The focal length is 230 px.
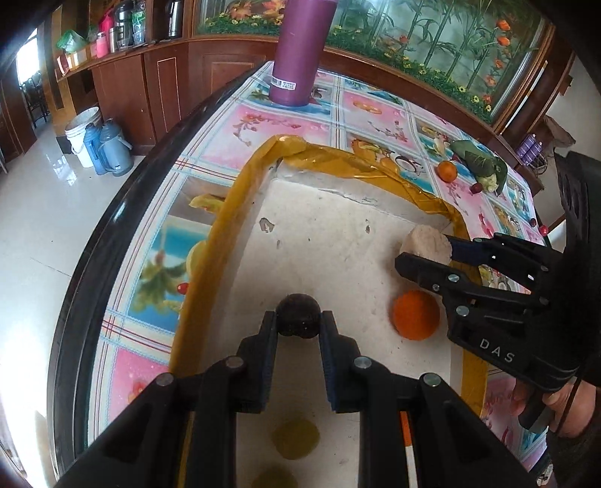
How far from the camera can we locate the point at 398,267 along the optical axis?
5.90 inches

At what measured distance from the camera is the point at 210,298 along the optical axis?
111mm

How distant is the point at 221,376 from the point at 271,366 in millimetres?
23

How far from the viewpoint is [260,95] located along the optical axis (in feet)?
0.90

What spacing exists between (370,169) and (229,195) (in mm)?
115

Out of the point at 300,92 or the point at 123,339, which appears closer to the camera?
the point at 123,339

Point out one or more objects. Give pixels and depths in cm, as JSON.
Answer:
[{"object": "dark round fruit", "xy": [298, 315], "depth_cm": 11.4}, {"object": "orange", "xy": [416, 314], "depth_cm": 13.2}, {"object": "yellow-rimmed tray", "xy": [221, 240], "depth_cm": 10.9}]

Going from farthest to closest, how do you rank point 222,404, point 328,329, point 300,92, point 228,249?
1. point 300,92
2. point 228,249
3. point 328,329
4. point 222,404

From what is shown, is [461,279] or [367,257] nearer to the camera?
[461,279]

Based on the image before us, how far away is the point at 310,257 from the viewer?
0.16 m

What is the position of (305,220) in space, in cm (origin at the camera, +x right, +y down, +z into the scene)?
(0.6, -2.9, 17.5)

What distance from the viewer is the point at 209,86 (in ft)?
2.98

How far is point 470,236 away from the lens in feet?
0.74

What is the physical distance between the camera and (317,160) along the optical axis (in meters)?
0.17

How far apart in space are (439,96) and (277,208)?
1247mm

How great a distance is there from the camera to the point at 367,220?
0.621 feet

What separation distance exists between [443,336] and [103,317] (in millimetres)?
256

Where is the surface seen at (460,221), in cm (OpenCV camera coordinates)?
(15.1, -3.4, 17.2)
